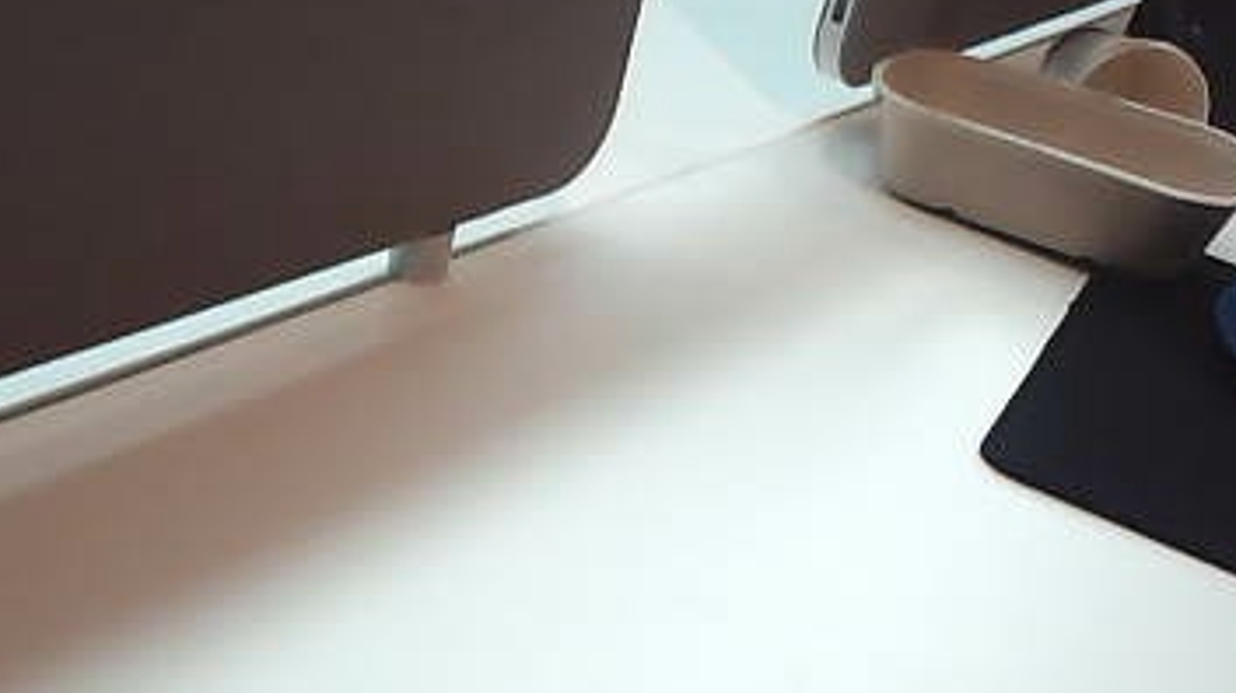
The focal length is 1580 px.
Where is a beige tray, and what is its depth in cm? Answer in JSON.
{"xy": [1087, 173], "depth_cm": 71.5}
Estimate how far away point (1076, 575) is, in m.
0.538
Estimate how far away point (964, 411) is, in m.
0.618
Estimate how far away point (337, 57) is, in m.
0.497
